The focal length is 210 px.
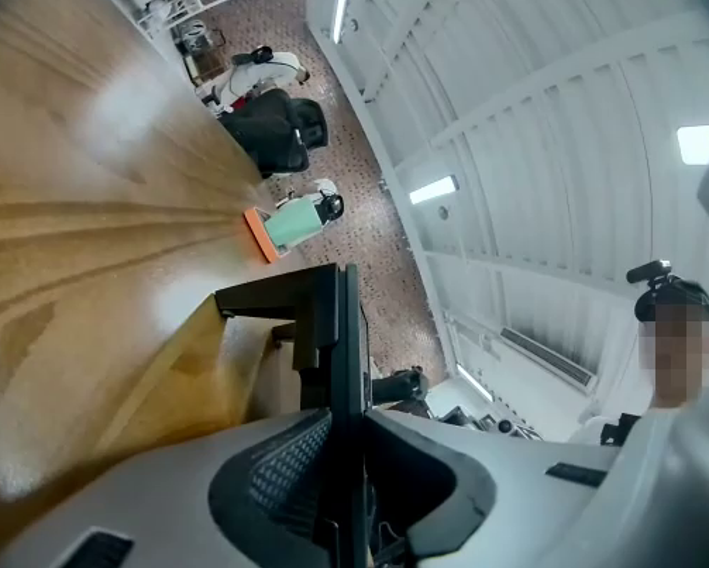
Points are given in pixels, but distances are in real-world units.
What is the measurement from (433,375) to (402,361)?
3.376 ft

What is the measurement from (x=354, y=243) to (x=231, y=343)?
11.736ft

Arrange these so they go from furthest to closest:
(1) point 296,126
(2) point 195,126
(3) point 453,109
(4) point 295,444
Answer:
1. (3) point 453,109
2. (1) point 296,126
3. (2) point 195,126
4. (4) point 295,444

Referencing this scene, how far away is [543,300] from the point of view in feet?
6.468

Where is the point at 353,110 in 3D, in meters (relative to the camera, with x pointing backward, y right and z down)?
(-3.162, -0.023, -3.045)

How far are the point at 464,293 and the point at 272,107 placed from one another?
363.5 cm

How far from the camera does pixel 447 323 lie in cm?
420.0

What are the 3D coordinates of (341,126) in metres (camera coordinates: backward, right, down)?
(-3.183, -0.213, -2.705)

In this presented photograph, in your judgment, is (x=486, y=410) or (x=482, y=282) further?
(x=486, y=410)

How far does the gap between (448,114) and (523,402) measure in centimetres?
442.4

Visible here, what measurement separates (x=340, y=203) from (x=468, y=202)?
5.602 ft

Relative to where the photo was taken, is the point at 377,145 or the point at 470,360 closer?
the point at 377,145

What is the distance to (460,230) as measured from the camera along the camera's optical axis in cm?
294.2

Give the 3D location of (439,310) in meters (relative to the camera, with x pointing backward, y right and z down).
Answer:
(-4.253, 1.778, 0.552)

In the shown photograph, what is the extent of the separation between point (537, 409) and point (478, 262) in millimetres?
2637

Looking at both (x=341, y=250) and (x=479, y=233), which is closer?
(x=479, y=233)

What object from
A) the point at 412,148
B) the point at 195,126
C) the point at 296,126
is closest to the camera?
the point at 195,126

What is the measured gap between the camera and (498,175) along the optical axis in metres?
1.881

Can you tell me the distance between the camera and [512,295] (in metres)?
2.445

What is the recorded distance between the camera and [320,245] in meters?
3.504

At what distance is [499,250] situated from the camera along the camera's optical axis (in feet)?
7.786

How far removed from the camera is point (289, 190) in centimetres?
322.4

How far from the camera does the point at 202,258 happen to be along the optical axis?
14.3cm
